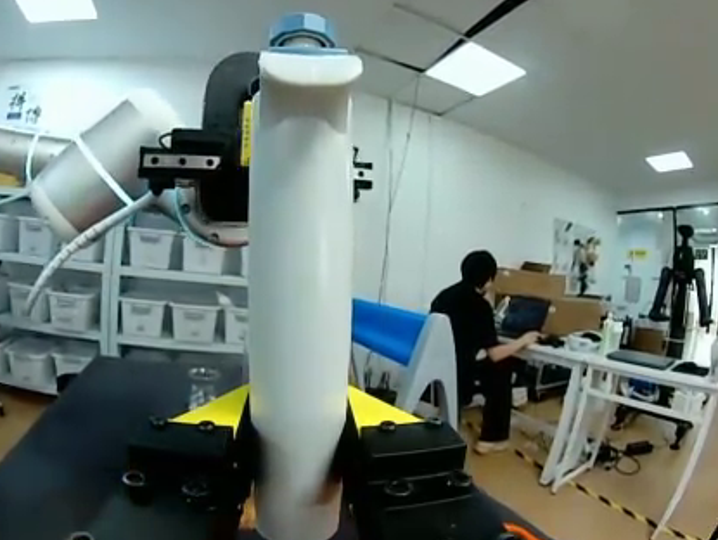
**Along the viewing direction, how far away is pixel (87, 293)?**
175.8 cm

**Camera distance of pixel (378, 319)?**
53.1 cm

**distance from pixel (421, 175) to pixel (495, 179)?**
99.8 cm

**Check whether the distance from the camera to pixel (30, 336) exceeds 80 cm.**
Yep

